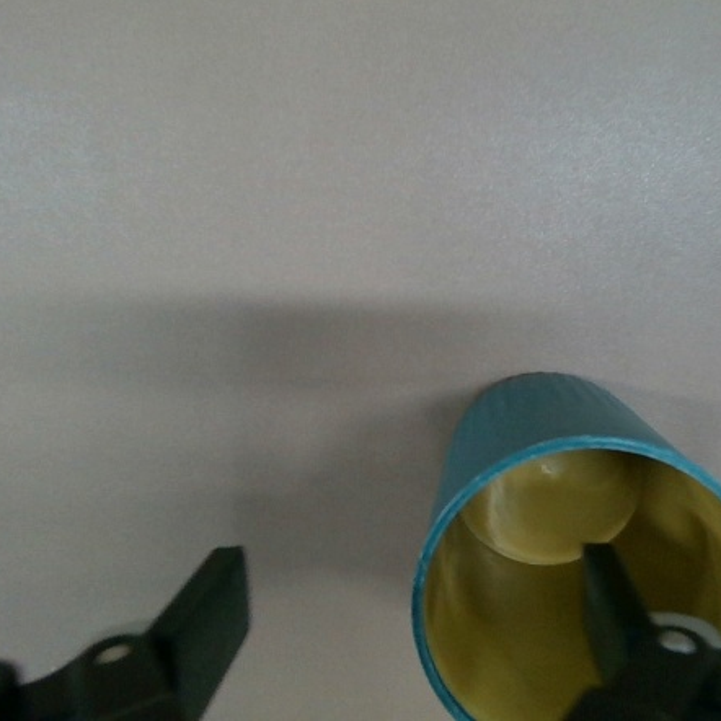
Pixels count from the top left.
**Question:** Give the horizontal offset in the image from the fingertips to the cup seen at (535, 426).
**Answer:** 3.2 cm right, roughly.

